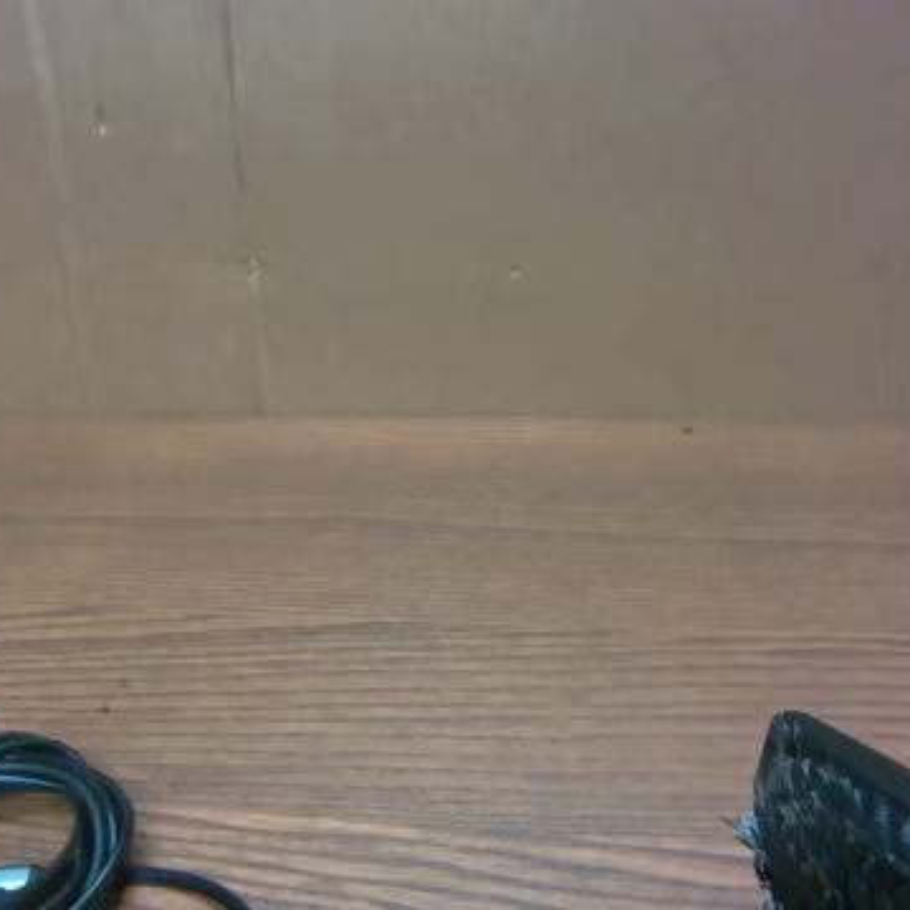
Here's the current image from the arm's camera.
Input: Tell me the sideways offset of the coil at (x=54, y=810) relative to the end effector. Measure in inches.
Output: left 4.7 inches
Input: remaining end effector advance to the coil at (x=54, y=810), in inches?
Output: 6.1 inches
